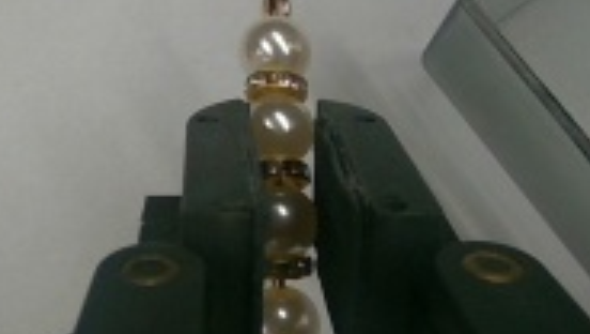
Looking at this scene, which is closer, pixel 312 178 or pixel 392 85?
pixel 312 178

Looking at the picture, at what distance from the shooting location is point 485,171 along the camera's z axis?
15.4 centimetres

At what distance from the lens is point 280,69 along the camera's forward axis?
92 mm

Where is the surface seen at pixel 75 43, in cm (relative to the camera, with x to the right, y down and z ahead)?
(-5.1, -2.8, 15.5)

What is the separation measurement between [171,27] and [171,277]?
0.327ft

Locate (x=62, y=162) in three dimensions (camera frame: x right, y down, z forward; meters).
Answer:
(-0.052, -0.001, 0.150)

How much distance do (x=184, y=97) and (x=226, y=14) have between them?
0.071 ft

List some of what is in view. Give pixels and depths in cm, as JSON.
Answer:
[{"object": "pearl earring", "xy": [277, 46], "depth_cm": 9.2}]

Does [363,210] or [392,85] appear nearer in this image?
[363,210]

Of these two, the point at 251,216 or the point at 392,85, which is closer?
the point at 251,216

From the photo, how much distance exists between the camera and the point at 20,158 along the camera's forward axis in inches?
5.91

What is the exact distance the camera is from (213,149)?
0.283 feet

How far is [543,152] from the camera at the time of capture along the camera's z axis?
0.425 ft

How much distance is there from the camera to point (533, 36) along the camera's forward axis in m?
0.159

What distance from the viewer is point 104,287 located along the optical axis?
0.217ft

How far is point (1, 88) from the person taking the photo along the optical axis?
0.500ft
